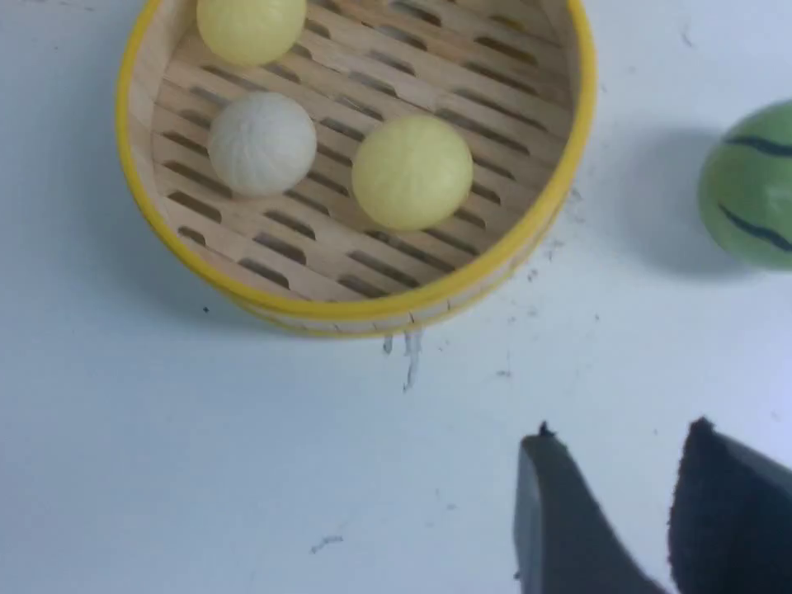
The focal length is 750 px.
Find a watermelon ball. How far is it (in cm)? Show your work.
Pixel: (768, 176)
Endpoints: (767, 107), (767, 267)
Apparent size = 267 - 107 = 160 px
Physical size: about 6.6 cm
Depth = focal length * physical size / apparent size = 750 * 6.6 / 160 = 30.9 cm
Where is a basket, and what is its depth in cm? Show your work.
Pixel: (483, 63)
Endpoints: (123, 167), (575, 167)
Apparent size = 575 - 123 = 452 px
Physical size: about 21.3 cm
Depth = focal length * physical size / apparent size = 750 * 21.3 / 452 = 35.3 cm
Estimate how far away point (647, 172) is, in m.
0.373
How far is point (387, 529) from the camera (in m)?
0.375
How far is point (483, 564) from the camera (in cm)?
36.2
